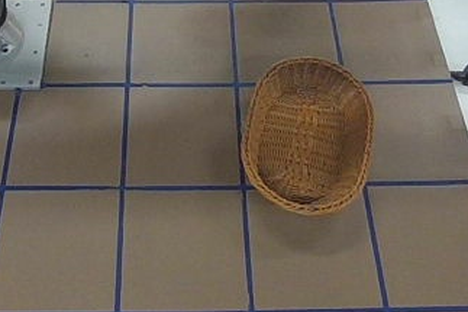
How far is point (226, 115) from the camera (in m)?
1.142
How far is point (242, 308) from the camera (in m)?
0.951
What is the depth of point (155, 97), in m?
1.162
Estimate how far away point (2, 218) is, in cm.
103.2
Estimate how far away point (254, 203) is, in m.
1.045
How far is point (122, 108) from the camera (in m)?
1.149
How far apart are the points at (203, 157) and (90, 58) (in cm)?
35.3
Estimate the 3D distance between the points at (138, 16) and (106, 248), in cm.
55.5
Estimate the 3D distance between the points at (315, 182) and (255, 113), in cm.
17.7
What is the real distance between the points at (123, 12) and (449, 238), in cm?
84.4
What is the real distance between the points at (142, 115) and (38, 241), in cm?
33.1
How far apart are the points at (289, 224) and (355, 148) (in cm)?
19.7
